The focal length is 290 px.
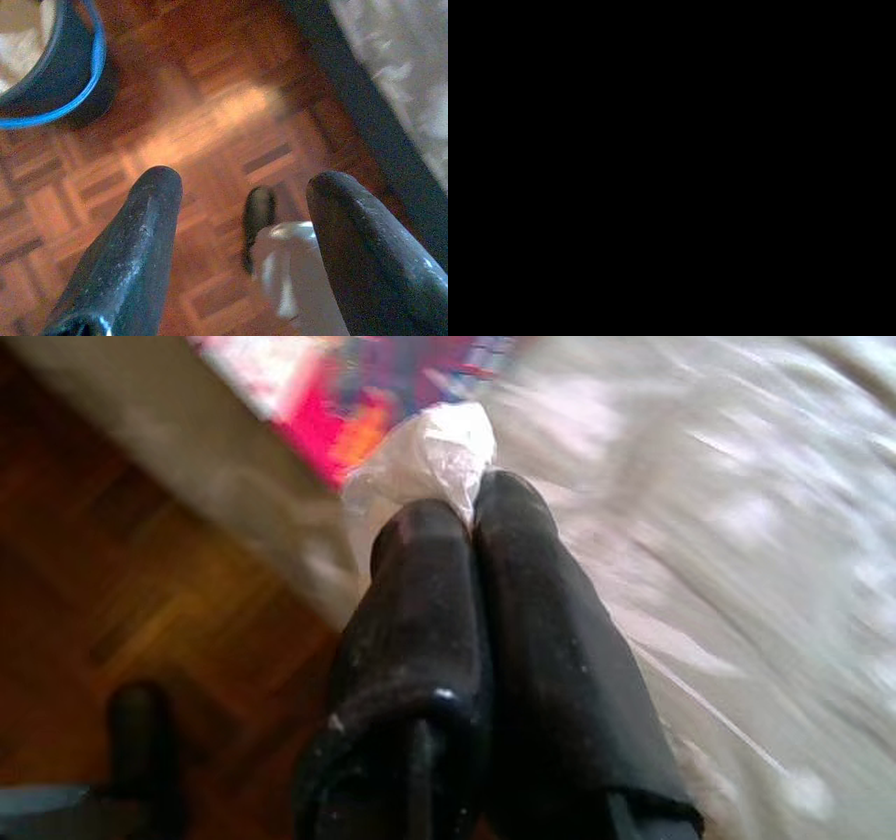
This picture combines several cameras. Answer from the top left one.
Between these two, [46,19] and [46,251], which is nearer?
[46,19]

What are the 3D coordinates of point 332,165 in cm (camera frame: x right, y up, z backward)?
(25.2, 0.7, -66.6)

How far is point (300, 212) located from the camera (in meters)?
0.666

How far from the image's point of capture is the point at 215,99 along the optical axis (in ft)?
2.249

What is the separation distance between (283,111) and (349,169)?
8.08 inches

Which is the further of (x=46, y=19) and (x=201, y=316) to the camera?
(x=201, y=316)

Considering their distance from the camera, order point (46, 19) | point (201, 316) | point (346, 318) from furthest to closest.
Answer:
point (201, 316) → point (46, 19) → point (346, 318)

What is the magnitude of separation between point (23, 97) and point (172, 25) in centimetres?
41.0

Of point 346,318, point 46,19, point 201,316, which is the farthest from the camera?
point 201,316

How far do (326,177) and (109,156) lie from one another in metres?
0.677

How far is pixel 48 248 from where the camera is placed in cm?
69.4

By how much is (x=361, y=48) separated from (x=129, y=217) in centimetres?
49.6

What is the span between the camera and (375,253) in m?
0.063

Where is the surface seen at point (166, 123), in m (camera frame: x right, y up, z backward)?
(-0.141, 0.109, -0.690)

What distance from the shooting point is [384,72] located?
44.0cm

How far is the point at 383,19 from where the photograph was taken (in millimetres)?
394

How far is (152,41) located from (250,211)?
0.480 metres

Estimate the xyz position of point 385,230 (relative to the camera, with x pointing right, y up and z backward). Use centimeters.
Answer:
(3.7, -1.4, -6.5)

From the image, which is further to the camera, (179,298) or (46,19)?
(179,298)

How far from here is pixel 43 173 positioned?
702 millimetres

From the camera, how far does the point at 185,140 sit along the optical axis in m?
0.686

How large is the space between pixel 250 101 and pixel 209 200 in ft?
0.845

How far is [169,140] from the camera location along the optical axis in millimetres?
687
